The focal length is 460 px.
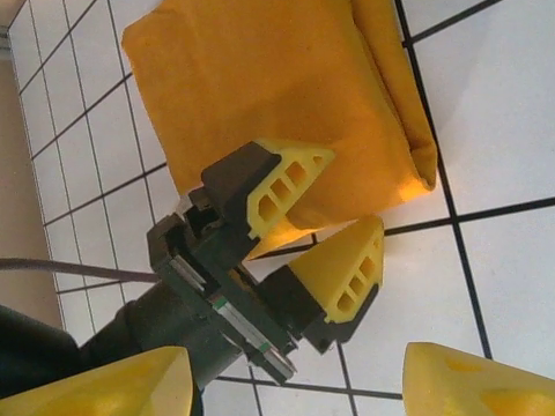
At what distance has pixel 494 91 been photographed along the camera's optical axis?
8.60 inches

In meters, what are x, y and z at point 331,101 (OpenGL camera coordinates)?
(0.029, 0.057, -0.243)

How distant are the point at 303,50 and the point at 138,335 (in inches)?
6.79

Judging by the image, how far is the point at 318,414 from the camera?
32.9cm

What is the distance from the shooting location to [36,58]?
24.28 inches

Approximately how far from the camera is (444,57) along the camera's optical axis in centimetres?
23.3

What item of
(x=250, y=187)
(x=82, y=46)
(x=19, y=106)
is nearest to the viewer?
(x=250, y=187)

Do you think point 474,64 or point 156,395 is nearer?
point 156,395

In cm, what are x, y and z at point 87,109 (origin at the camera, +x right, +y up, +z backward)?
(-22.0, 11.4, -52.8)

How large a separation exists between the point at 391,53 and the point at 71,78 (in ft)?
1.46

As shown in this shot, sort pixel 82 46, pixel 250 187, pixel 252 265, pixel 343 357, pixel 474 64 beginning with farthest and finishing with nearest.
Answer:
pixel 82 46, pixel 252 265, pixel 343 357, pixel 474 64, pixel 250 187

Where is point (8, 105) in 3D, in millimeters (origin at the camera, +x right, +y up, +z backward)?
(-420, 160, -713)

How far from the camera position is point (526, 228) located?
21.5cm

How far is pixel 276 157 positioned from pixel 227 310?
0.231 ft

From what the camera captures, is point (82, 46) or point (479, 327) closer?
point (479, 327)

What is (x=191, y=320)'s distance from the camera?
209 millimetres

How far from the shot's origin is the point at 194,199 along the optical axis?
0.23 m

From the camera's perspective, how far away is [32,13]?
1.994ft

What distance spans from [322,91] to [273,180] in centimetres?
7.2

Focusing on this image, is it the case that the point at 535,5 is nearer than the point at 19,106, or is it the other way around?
the point at 535,5

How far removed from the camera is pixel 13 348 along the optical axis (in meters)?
0.17

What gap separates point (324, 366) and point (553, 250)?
0.17 m

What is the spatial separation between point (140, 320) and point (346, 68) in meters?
0.16
